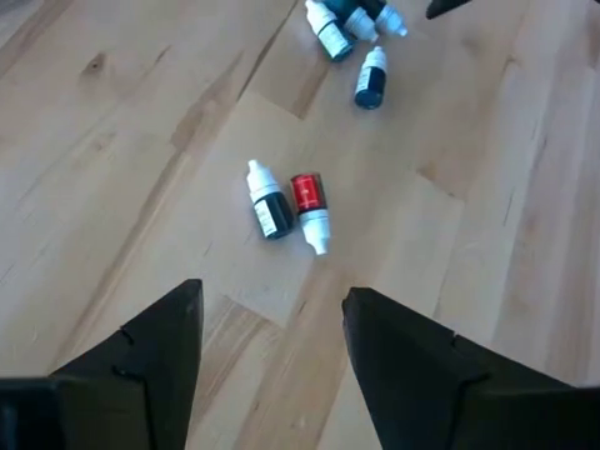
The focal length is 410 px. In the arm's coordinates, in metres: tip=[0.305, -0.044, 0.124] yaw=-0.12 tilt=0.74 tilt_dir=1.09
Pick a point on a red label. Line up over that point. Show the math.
Red label: pixel (308, 188)
Where the gripper would land: (186, 340)
Gap right in the picture ≈ 0.067 m
Gap up in the picture ≈ 0.092 m
Picture right, in the arm's axes = (cos(yaw), sin(yaw)) = (cos(-0.12), sin(-0.12)) = (0.993, -0.120)
Picture up, in the arm's axes = (-sin(yaw), cos(yaw)) = (0.120, 0.993)
Move = gap right × picture right + gap up × picture up = 0.067 × (0.993, -0.120) + 0.092 × (0.120, 0.993) = (0.078, 0.083) m
Target = tip + move = (0.305, -0.044) + (0.078, 0.083) = (0.383, 0.039) m
Distance to move = √(0.078² + 0.083²) = 0.114 m
Lined up to begin with (within 0.02 m)? 0.114 ≥ 0.02, so no
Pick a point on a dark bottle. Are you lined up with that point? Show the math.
Dark bottle: pixel (271, 208)
Where the gripper would land: (186, 340)
Gap right in the picture ≈ 0.044 m
Gap up in the picture ≈ 0.077 m
Picture right, in the arm's axes = (cos(yaw), sin(yaw)) = (cos(-0.12), sin(-0.12)) = (0.993, -0.120)
Picture up, in the arm's axes = (-sin(yaw), cos(yaw)) = (0.120, 0.993)
Move = gap right × picture right + gap up × picture up = 0.044 × (0.993, -0.120) + 0.077 × (0.120, 0.993) = (0.053, 0.071) m
Target = tip + move = (0.305, -0.044) + (0.053, 0.071) = (0.358, 0.027) m
Distance to move = √(0.053² + 0.071²) = 0.089 m
Lined up (within 0.02 m)? 0.089 ≥ 0.02, so no
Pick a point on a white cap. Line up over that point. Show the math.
White cap: pixel (360, 29)
Where the gripper would land: (186, 340)
Gap right in the picture ≈ 0.116 m
Gap up in the picture ≈ 0.227 m
Picture right, in the arm's axes = (cos(yaw), sin(yaw)) = (cos(-0.12), sin(-0.12)) = (0.993, -0.120)
Picture up, in the arm's axes = (-sin(yaw), cos(yaw)) = (0.120, 0.993)
Move = gap right × picture right + gap up × picture up = 0.116 × (0.993, -0.120) + 0.227 × (0.120, 0.993) = (0.142, 0.211) m
Target = tip + move = (0.305, -0.044) + (0.142, 0.211) = (0.447, 0.167) m
Distance to move = √(0.142² + 0.211²) = 0.254 m
Lined up to begin with (within 0.02 m)? 0.254 ≥ 0.02, so no
